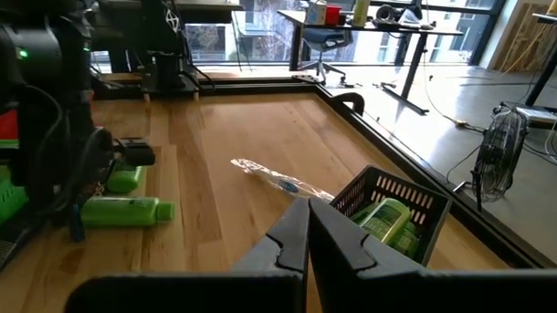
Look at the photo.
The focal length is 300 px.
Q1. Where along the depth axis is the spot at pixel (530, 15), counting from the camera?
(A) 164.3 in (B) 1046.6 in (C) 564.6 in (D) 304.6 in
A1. A

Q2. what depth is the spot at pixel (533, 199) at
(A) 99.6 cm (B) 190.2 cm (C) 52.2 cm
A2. B

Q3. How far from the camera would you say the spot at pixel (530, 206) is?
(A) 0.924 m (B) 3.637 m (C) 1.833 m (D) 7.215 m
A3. C

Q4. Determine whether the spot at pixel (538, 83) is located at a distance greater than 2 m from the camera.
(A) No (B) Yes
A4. B

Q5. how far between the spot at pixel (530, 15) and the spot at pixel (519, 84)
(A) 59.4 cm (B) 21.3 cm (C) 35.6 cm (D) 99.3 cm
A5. D

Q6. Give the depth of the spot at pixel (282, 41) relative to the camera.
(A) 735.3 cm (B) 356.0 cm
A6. B

